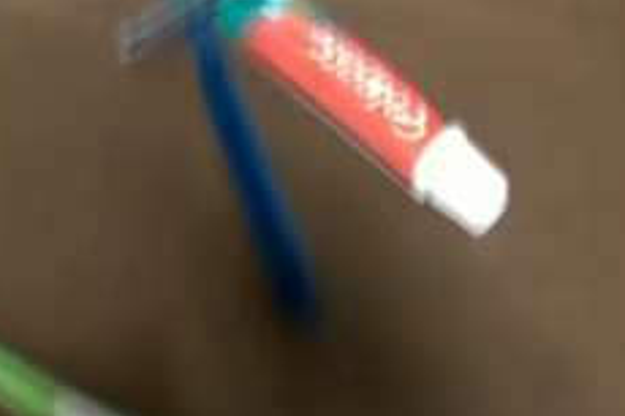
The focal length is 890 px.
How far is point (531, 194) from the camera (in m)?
0.279
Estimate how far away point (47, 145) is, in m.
0.268
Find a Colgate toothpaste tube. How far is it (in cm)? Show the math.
Location: (270, 20)
Edges: (310, 107), (363, 46)
Size in the image = sqrt((363 - 310)**2 + (107 - 46)**2) = 81 px
Real size ~ 2.5 cm
Distance from the camera = focal length * real size / size in the image = 890 * 2.5 / 81 = 27.5 cm
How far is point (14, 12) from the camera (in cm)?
29.2
